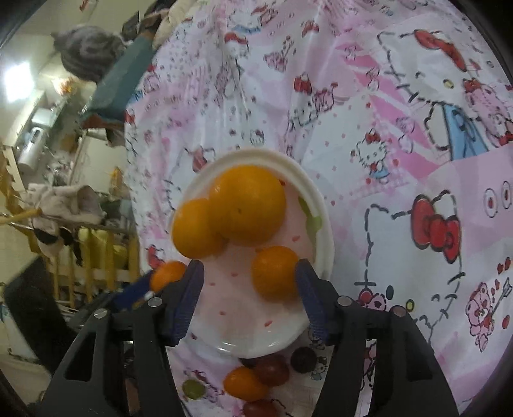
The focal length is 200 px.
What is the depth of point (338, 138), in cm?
13.6
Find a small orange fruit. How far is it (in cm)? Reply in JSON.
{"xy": [246, 197], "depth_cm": 14.2}
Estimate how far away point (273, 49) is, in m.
0.200
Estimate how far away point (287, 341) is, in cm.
11.9
